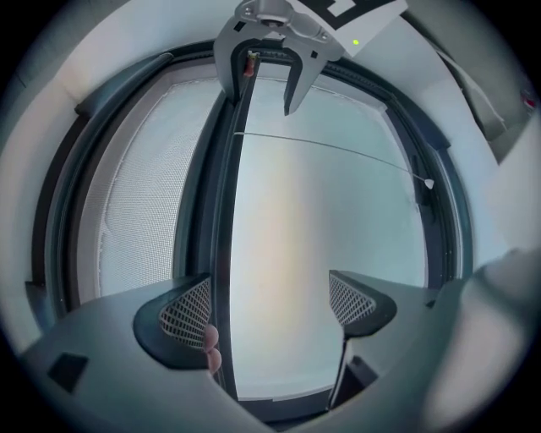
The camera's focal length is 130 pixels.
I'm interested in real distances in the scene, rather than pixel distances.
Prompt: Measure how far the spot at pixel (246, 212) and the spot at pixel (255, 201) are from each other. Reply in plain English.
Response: The 3D distance between the spot at pixel (246, 212) and the spot at pixel (255, 201) comes to 2.2 cm.

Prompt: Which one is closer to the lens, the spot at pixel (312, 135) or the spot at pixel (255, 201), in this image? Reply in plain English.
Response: In the depth comparison of the spot at pixel (312, 135) and the spot at pixel (255, 201), the closer one is the spot at pixel (255, 201).

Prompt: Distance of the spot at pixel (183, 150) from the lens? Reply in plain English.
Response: From where the picture was taken, the spot at pixel (183, 150) is about 19.4 cm away.

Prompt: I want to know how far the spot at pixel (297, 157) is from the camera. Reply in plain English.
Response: Measured from the camera, the spot at pixel (297, 157) is 21.6 cm away.

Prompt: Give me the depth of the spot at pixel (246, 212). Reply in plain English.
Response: In this image, the depth of the spot at pixel (246, 212) is roughly 18.4 cm.

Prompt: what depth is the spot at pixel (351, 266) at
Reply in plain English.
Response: Looking through the camera, the spot at pixel (351, 266) is about 13.9 cm away.

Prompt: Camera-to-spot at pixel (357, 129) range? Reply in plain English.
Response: The spot at pixel (357, 129) has a depth from the camera of 26.4 cm.

